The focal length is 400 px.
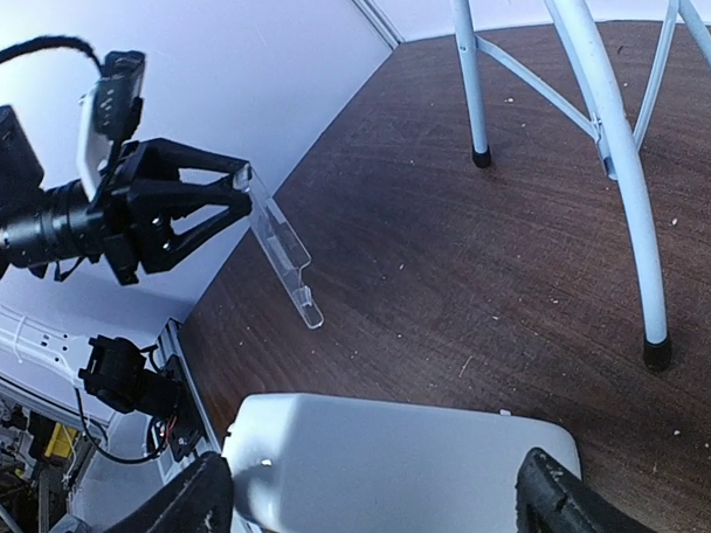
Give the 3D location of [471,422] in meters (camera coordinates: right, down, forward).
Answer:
(0.046, 0.062, 0.144)

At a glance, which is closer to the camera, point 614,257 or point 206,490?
point 206,490

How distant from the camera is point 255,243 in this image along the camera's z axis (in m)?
0.622

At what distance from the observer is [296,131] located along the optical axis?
0.715m

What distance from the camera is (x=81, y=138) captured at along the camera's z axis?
0.195m

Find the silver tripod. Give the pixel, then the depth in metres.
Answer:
(607, 113), 0.135 metres

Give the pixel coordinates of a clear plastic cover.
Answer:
(278,250)

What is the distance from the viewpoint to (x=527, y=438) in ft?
0.540

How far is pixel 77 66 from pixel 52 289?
0.383m

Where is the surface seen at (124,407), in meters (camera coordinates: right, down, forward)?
(-0.305, 0.185, 0.441)

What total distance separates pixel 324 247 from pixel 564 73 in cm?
36.0

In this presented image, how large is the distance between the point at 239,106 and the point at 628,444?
708mm

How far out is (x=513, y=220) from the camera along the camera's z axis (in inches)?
12.91

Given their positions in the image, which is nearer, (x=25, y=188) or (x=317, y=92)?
(x=25, y=188)

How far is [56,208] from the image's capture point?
0.739 feet

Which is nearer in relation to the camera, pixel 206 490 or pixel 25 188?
pixel 206 490

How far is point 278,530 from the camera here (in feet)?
0.277

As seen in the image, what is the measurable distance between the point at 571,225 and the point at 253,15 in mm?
629

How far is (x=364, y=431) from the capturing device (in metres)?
0.111
